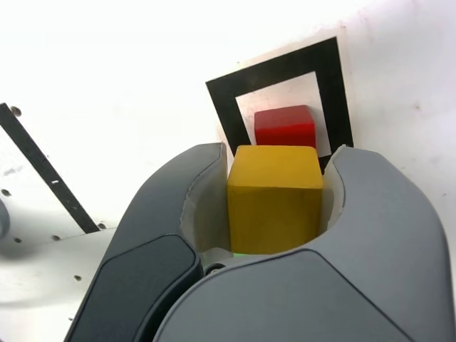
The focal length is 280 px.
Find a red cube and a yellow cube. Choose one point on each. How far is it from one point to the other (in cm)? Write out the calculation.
Red cube: at (288, 126), depth ≈ 18.3 cm
Yellow cube: at (274, 185), depth ≈ 11.2 cm
Offset across the image ≈ 4.1 cm
Depth offset = 18.3 - 11.2 = 7.1 cm
Total distance = √(offset across the image² + depth offset²) = √(4.1² + 7.1²) = 8.2 cm
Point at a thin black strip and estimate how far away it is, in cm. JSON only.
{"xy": [15, 130], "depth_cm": 24.9}
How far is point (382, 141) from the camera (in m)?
0.223
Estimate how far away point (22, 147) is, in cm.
25.8
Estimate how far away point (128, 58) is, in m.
0.209
